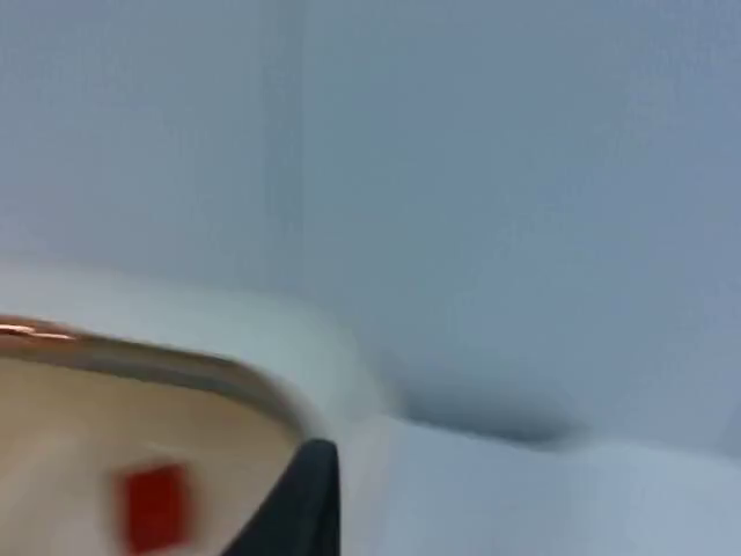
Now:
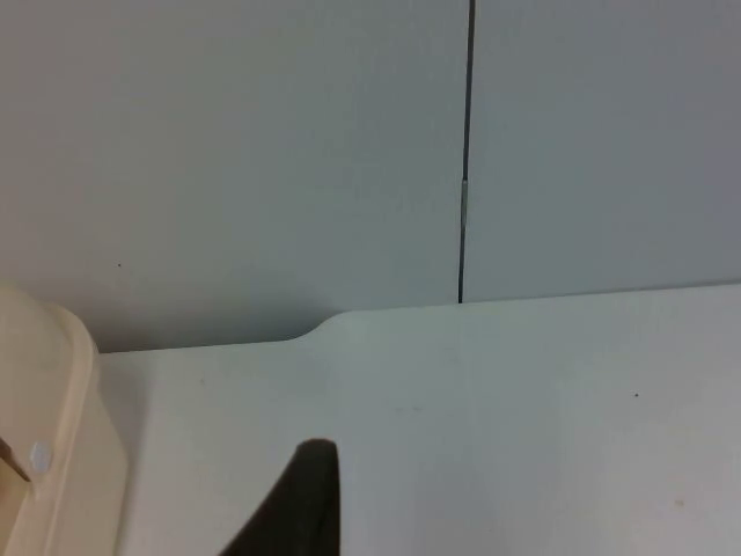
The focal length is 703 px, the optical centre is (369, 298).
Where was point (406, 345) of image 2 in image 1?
[672, 488]
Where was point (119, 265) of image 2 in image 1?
[399, 330]
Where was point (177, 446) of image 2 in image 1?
[417, 525]
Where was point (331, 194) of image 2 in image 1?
[647, 312]
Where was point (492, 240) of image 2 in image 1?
out of view
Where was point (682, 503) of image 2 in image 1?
out of view
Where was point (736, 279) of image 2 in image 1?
out of view
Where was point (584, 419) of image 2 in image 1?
out of view
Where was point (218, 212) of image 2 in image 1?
[519, 303]
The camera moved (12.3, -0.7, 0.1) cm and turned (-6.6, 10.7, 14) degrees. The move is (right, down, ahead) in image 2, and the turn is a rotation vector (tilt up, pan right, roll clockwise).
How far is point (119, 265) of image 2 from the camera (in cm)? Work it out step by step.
Match in image 1: (399, 330)
Lens distortion: small
Corrected for the turn = (399, 330) rotated by (6.6, -10.7, -14) degrees = (265, 257)
Disparity in x = 265 - 119 = 146 px
Pixels from centre = 265 - 369 = -104 px
Depth = (focal length * move right - pixels from centre * move ahead) / disparity = (703 * 12.3 - (-104) * 0.1) / 146 = (8646.9 - (-10.4)) / 146 = 8657.3 / 146 = 59.3 cm
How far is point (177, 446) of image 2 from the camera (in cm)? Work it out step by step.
Match in image 1: (417, 525)
Lens distortion: small
Corrected for the turn = (417, 525) rotated by (6.6, -10.7, -14) degrees = (329, 437)
Disparity in x = 329 - 177 = 152 px
Pixels from centre = 329 - 369 = -40 px
Depth = (focal length * move right - pixels from centre * move ahead) / disparity = (703 * 12.3 - (-40) * 0.1) / 152 = (8646.9 - (-4)) / 152 = 8650.9 / 152 = 56.9 cm
